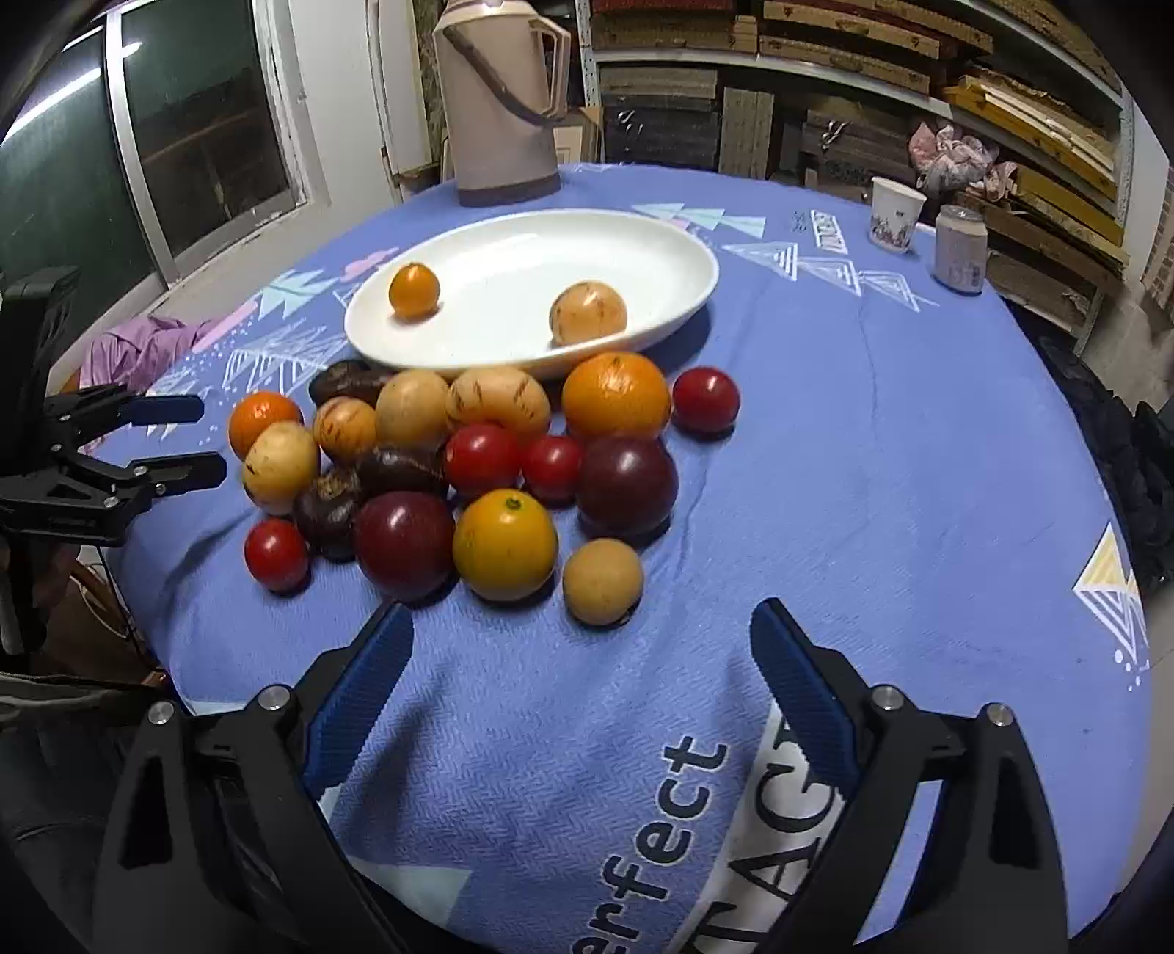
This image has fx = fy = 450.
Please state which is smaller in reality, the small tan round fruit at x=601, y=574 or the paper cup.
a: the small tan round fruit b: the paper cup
a: the small tan round fruit
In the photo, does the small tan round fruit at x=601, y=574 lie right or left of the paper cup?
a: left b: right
a: left
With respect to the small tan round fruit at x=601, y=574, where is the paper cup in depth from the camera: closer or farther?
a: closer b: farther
b: farther
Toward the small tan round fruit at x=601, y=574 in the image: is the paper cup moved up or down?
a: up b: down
b: down
